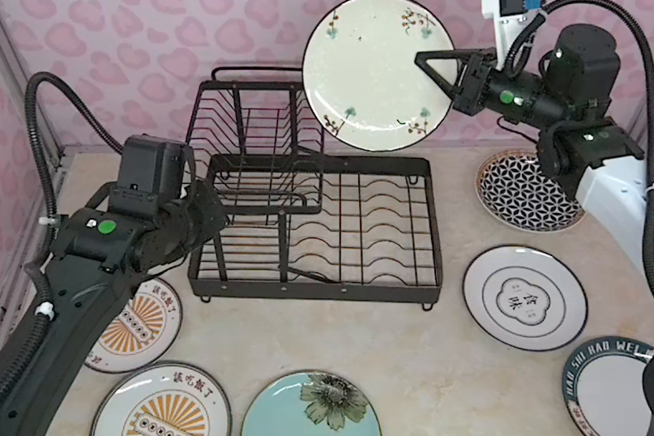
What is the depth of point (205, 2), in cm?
103.0
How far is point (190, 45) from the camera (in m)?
1.09
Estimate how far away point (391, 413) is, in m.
0.88
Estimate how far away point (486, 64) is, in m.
0.71
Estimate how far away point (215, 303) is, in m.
1.01
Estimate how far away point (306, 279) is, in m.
0.95
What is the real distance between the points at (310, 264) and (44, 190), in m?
0.53
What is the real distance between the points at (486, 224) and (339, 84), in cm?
45.6
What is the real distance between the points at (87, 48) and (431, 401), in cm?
83.6
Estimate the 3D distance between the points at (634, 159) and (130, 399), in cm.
74.0
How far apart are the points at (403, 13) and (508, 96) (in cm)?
16.4
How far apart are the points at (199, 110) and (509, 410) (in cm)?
65.5
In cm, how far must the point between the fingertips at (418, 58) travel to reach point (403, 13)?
6.0
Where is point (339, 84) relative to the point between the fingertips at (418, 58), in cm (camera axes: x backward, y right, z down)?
-2.2, -9.8, 2.9
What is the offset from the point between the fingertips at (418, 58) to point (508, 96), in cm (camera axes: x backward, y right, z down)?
6.8, 9.2, 6.0
